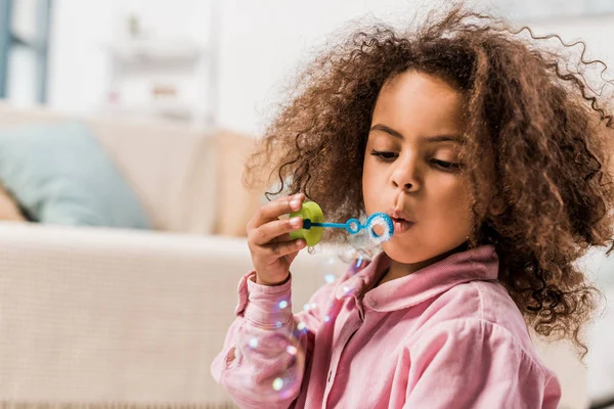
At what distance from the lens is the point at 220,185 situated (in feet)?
6.99

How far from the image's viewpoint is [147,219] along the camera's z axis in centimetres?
199

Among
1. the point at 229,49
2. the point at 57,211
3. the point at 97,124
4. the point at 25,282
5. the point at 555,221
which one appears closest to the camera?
the point at 555,221

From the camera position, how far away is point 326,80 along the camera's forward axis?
2.73 feet

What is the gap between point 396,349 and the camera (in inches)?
26.6

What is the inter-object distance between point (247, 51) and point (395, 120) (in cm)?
270

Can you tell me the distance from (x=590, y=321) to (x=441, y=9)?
391 mm

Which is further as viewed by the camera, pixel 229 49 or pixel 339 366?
pixel 229 49

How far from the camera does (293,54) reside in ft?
8.90

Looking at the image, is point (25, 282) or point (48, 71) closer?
point (25, 282)

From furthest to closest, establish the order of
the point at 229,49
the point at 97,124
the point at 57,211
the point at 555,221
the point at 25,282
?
the point at 229,49, the point at 97,124, the point at 57,211, the point at 25,282, the point at 555,221

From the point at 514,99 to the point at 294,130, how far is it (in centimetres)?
28

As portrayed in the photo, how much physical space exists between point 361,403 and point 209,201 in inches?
58.4

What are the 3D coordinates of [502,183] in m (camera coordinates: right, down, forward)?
(0.18, -0.02, 0.66)

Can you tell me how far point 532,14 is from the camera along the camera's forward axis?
2463 mm

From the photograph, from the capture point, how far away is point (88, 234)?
1218 mm

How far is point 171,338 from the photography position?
120 centimetres

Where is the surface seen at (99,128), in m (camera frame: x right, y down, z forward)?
(-0.60, -0.22, 2.02)

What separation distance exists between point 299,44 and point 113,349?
2.01m

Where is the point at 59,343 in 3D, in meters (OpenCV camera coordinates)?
(-0.40, 0.23, 1.15)

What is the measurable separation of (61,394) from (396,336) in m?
0.68

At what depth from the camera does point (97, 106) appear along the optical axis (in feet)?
11.7
